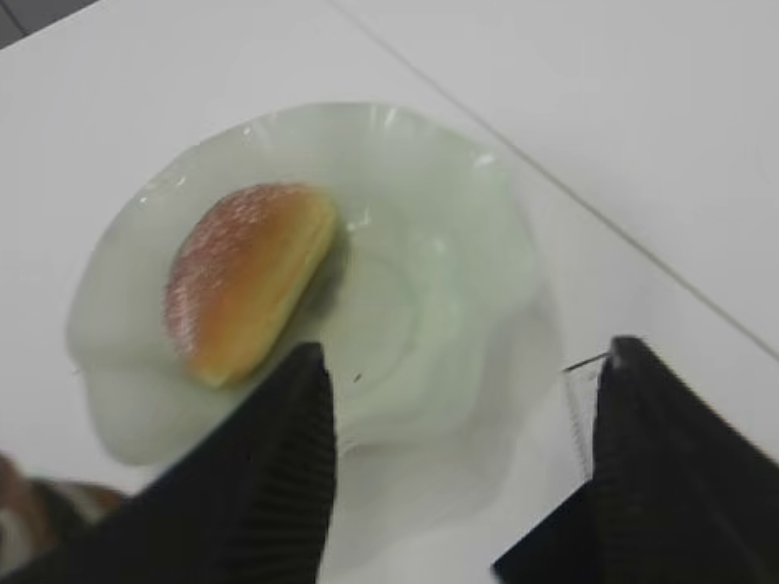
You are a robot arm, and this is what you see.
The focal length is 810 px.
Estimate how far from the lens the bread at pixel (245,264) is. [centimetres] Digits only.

37.3

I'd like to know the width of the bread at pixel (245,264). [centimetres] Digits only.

5.8

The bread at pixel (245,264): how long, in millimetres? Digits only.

98

